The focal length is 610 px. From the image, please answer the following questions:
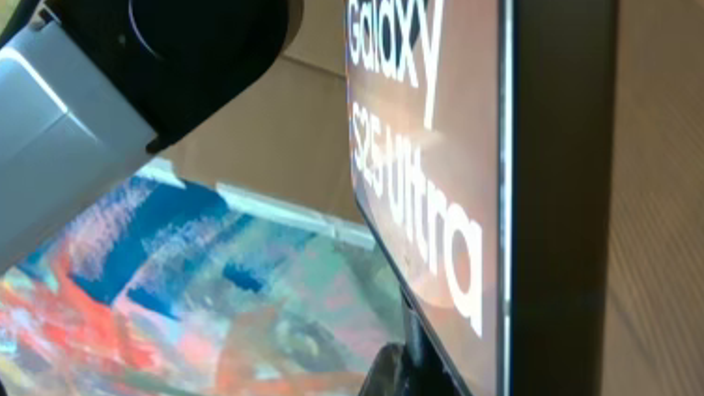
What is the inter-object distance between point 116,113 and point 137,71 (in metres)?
0.014

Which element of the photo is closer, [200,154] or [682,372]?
[682,372]

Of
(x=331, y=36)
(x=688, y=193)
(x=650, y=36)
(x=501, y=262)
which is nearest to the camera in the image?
(x=501, y=262)

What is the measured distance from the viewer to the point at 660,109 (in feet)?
1.386

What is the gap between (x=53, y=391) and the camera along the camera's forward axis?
113.3 cm

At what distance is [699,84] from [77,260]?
88.1cm

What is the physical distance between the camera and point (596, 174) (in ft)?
0.133

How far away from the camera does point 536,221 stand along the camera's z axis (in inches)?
1.64

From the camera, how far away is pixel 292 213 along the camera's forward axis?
2.849 feet

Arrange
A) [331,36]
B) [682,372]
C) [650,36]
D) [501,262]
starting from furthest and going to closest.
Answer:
1. [331,36]
2. [650,36]
3. [682,372]
4. [501,262]

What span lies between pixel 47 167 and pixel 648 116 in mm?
400

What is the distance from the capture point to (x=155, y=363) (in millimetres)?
1068

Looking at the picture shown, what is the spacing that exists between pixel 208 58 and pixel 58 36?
0.142 ft

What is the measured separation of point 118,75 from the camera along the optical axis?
19.1cm

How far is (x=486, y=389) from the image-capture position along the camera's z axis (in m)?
0.048

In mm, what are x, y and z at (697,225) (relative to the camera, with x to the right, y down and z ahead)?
(208, 17, 344)

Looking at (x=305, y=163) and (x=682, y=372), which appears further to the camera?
(x=305, y=163)

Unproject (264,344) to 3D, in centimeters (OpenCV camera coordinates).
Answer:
(-13.9, 23.8, 102.2)

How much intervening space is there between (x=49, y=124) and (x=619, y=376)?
1.162 feet

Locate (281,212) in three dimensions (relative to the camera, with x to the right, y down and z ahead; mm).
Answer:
(-96, 19, 869)

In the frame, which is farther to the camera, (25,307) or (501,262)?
(25,307)

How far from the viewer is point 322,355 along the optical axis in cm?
102.3

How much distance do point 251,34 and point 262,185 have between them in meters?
0.665
